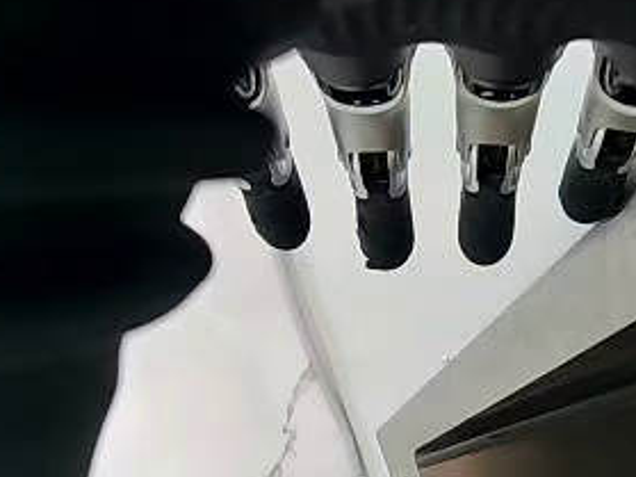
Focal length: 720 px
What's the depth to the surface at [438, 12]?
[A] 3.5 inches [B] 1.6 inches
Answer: A
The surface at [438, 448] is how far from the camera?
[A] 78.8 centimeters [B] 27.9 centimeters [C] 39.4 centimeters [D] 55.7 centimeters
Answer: B
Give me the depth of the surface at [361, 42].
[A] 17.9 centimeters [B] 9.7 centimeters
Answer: B
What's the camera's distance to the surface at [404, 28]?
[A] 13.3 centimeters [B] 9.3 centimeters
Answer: B
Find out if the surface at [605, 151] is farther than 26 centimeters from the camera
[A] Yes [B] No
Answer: B
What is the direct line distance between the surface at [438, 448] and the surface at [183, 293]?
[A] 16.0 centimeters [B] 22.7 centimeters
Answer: B
